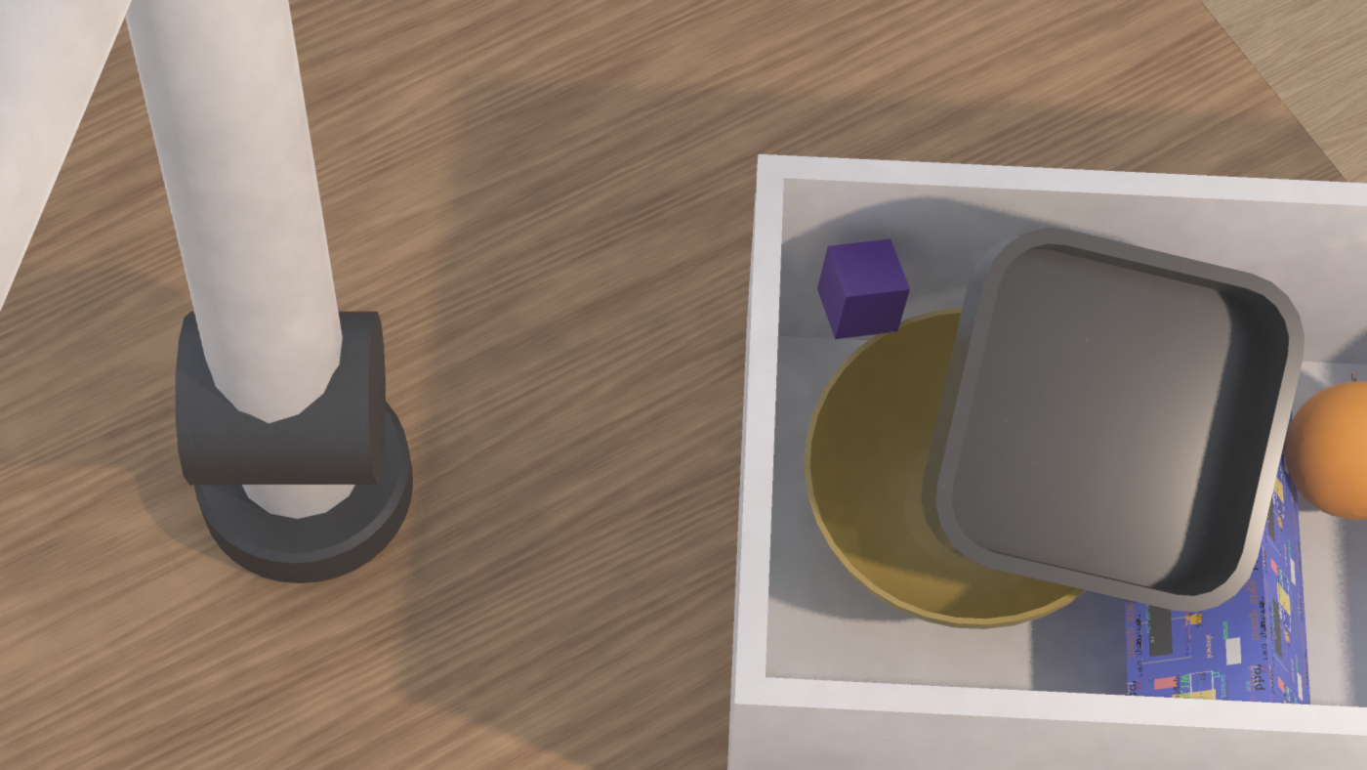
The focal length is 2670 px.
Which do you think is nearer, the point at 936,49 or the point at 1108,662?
the point at 1108,662

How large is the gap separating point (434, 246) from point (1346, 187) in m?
0.51

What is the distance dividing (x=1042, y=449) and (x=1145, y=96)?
0.34 m

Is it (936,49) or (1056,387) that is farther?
(936,49)

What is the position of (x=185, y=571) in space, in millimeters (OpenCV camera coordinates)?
(-269, 101, 1445)

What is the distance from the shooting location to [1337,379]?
150.4 cm

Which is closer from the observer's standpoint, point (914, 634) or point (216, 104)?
point (216, 104)

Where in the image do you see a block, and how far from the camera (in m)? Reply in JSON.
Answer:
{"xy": [863, 288], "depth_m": 1.377}

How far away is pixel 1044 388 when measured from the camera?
1.34 meters

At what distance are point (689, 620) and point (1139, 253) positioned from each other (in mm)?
320

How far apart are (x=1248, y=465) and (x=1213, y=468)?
0.075ft

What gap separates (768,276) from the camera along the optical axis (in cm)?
133.8

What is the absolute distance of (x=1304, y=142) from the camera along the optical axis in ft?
5.19

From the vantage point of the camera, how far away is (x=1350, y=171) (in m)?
2.47

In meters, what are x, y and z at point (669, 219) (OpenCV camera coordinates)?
(-0.008, -0.096, 1.551)

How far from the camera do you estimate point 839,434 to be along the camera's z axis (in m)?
1.42

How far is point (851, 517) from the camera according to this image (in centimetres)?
141.7

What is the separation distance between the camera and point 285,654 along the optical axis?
4.669 feet
